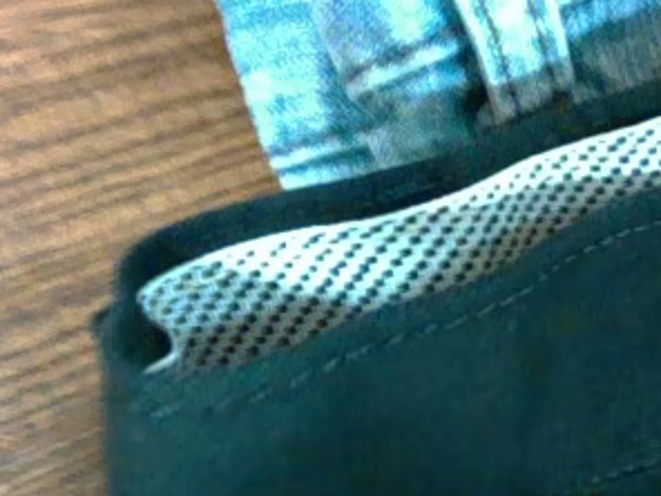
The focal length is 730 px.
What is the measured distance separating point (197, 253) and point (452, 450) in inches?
1.32

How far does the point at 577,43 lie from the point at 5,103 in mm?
79

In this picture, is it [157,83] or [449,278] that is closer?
[449,278]

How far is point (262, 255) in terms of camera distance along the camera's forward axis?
76mm

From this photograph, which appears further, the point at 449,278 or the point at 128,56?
the point at 128,56

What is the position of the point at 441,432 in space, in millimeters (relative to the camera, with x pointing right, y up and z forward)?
(12, -19, 73)

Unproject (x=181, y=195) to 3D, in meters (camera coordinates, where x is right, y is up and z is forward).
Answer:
(-0.022, 0.008, 0.114)

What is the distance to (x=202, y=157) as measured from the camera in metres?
0.116

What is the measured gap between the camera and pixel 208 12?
0.120m

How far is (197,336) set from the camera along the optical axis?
0.076m

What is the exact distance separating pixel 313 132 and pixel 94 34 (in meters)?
0.038

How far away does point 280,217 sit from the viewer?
0.254 feet

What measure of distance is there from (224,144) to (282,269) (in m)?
0.046

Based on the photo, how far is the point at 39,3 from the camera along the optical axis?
4.42 inches

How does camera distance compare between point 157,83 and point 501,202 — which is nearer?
point 501,202

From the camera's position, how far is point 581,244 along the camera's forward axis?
8.0cm

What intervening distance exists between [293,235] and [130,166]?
1.78 inches

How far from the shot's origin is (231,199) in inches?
4.56

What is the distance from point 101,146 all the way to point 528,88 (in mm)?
62

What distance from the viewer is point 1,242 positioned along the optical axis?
0.105m

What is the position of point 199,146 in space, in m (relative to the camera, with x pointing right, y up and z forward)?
(-0.020, 0.016, 0.116)
